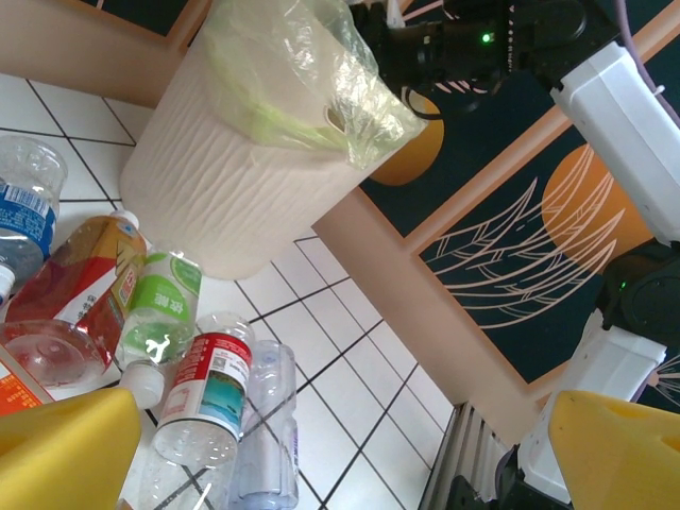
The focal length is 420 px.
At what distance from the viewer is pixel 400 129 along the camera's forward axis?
388 mm

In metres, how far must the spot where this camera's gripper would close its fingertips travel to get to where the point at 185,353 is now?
0.300

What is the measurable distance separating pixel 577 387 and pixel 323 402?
0.907 ft

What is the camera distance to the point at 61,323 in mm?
268

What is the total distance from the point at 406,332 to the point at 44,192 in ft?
2.141

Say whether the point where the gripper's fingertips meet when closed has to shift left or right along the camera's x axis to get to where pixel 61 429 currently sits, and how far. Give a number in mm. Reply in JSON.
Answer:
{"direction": "left", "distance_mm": 49}

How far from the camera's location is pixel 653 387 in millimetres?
684

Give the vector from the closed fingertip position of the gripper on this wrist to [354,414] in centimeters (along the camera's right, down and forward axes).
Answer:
(1.9, 16.7, 44.1)

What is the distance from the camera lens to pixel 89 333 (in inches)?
10.95

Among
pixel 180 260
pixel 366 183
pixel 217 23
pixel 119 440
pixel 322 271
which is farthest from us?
pixel 366 183

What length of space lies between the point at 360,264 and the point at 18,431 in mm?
790

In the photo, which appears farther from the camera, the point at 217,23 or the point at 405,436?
the point at 405,436

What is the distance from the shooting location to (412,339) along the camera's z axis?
0.832 m

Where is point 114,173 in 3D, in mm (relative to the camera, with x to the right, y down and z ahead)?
(-274, -103, 512)

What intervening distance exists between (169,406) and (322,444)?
20.2 centimetres

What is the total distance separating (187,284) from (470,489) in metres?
0.489

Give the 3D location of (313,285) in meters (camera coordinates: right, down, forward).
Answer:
(-0.039, 0.045, 0.679)

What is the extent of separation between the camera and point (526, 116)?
69.9 cm

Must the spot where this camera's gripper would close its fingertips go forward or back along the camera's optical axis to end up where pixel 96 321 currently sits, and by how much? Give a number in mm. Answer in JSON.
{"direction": "forward", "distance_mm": 195}

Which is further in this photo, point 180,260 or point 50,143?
point 50,143

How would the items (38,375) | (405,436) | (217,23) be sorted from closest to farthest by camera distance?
(38,375) → (217,23) → (405,436)

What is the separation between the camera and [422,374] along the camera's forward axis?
742mm

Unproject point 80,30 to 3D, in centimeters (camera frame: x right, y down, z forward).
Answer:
(-32.0, -28.2, 51.7)

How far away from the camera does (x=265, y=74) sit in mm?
354

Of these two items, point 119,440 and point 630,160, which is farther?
point 630,160

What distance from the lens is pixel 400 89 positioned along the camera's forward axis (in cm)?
42.4

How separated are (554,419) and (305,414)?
0.414 m
